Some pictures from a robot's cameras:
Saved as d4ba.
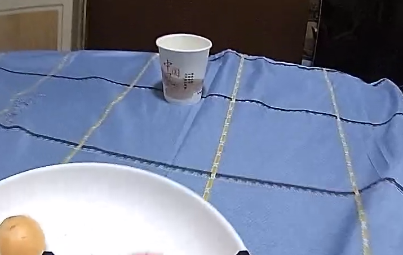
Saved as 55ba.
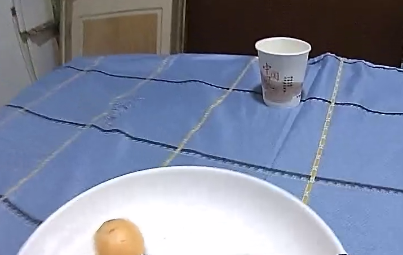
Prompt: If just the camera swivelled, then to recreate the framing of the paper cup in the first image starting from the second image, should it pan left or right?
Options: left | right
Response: right

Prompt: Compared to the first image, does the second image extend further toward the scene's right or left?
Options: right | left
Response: left

